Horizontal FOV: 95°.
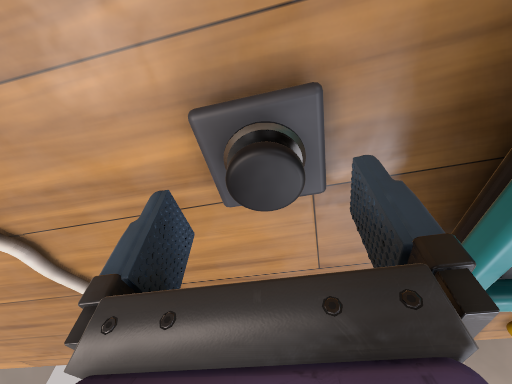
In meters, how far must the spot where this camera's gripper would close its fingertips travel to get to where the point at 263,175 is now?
0.020

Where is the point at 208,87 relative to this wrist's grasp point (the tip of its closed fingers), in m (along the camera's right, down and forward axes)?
(-0.037, -0.078, 0.032)

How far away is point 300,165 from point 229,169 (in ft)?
0.142

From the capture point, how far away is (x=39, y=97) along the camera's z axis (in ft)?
0.554

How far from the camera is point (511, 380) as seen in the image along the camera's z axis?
4.602ft

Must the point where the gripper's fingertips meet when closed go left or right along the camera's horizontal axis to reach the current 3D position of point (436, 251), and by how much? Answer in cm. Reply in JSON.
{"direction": "right", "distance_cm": 4.8}

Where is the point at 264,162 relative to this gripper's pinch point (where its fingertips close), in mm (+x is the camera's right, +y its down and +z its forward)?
(1, -22, 8)

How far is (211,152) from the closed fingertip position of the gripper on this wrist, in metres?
0.062

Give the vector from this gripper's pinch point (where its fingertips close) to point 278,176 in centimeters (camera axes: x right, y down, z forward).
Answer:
(1.0, -1.4, 1.4)

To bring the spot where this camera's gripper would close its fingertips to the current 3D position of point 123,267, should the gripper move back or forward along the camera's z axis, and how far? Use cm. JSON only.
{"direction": "back", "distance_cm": 4.1}

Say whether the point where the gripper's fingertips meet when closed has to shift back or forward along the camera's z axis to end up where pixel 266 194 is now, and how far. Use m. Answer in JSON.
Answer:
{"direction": "forward", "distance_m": 0.024}

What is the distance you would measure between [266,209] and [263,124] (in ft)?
0.188

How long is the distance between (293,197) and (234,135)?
5.7 centimetres

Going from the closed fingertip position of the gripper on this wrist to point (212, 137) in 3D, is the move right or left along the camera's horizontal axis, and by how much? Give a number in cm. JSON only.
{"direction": "left", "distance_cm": 3.4}

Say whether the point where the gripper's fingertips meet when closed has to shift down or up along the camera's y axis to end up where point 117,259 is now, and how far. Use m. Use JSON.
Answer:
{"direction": "down", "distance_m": 0.022}

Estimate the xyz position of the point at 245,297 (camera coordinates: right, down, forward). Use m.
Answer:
(-0.003, 0.028, 0.063)

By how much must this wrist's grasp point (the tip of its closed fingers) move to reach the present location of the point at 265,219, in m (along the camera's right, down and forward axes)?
(0.006, 0.024, 0.118)

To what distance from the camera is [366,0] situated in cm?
13.2

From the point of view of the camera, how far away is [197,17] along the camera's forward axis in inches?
5.44

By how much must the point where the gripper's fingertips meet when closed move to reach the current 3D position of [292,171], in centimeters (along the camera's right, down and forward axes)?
(1.9, -1.7, 1.2)
